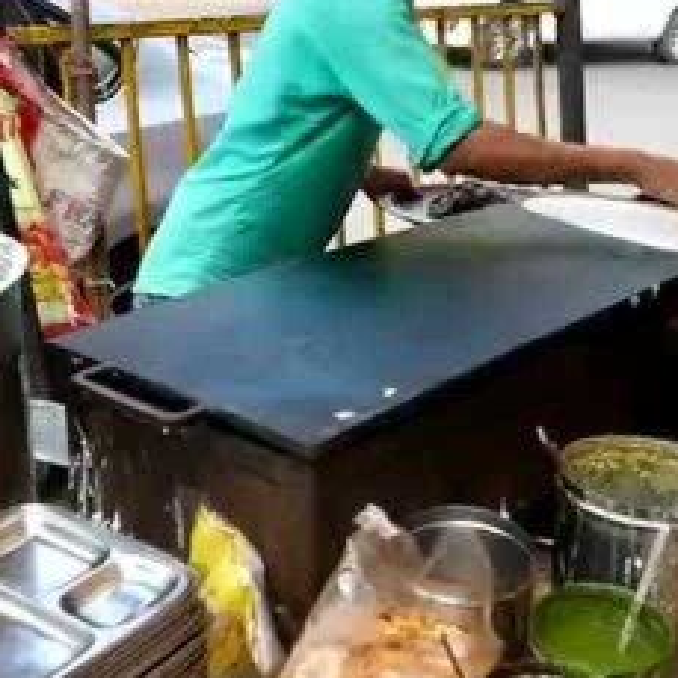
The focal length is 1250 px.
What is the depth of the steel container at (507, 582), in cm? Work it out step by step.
Edges: (416, 513), (526, 651)
Real span ≈ 21.0 cm
Span in the image = √((526 − 416)² + (651 − 513)²) = 176 px
Distance = focal length × real span / span in the image = 1250 × 21.0 / 176 = 149.1 cm
